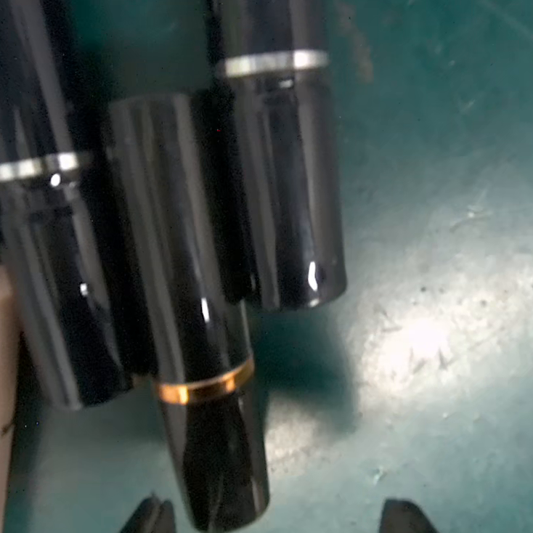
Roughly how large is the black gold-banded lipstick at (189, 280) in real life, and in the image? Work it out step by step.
Real size ≈ 7.8 cm
Endpoints: (155, 96), (235, 529)
Size in the image = √((235 - 155)² + (529 - 96)²) = 440 px
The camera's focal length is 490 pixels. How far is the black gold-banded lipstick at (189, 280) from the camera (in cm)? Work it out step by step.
Distance from the camera = focal length · real size / size in the image = 490 · 7.8 / 440 = 8.7 cm
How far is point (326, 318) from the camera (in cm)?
10.7
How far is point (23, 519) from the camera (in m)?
0.12
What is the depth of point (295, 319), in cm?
10.6
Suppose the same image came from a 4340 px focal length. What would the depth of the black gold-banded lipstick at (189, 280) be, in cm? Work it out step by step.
Distance from the camera = focal length · real size / size in the image = 4340 · 7.8 / 440 = 76.9 cm
